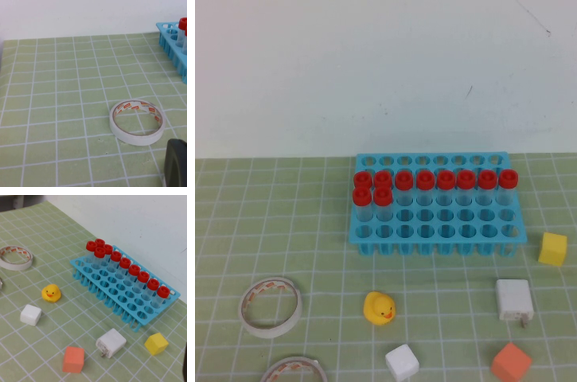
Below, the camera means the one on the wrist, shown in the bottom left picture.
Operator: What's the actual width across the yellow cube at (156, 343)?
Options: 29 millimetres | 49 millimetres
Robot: 49 millimetres
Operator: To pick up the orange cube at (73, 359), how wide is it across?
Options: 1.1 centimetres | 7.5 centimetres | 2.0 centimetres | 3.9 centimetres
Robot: 3.9 centimetres
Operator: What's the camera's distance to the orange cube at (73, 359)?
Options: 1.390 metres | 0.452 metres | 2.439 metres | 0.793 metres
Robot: 0.452 metres
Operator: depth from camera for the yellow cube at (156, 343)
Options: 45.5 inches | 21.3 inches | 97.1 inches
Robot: 21.3 inches
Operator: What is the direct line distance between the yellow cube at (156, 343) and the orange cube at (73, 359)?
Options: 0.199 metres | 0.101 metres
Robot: 0.199 metres
